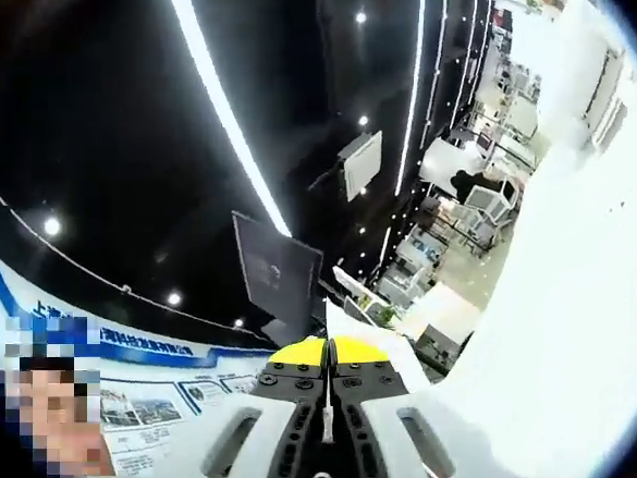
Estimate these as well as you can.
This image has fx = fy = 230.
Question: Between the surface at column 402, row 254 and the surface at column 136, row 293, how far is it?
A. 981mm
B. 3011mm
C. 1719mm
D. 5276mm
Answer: D. 5276mm

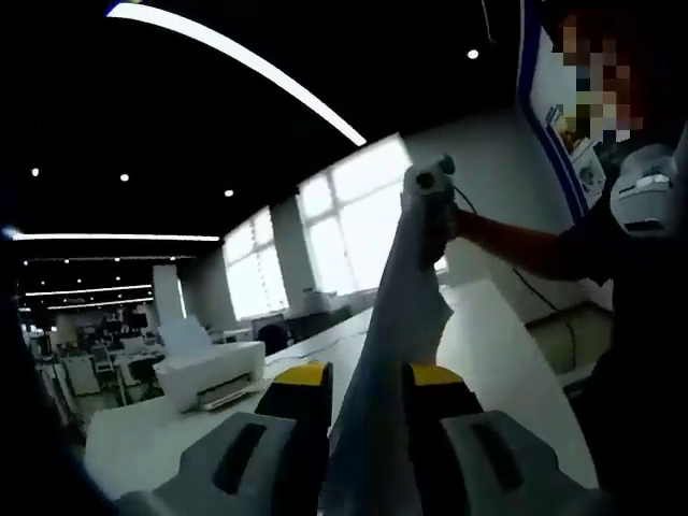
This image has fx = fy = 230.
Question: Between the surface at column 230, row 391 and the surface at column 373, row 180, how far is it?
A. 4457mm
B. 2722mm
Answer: B. 2722mm

